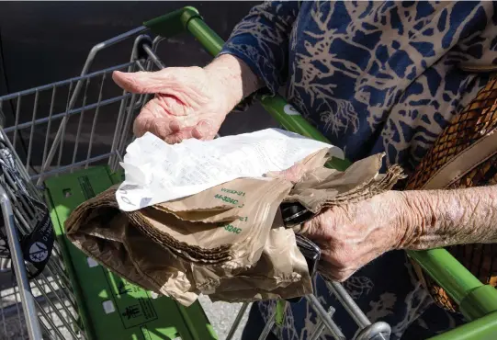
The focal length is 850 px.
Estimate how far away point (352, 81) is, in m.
1.205
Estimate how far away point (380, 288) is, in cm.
125.2
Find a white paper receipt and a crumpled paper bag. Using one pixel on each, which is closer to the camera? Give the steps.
White paper receipt: at (206, 164), depth ≈ 97.9 cm
Crumpled paper bag: at (222, 232), depth ≈ 87.7 cm
Comparison: 87.7 < 97.9
Closer to the camera: crumpled paper bag
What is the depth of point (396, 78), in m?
1.128
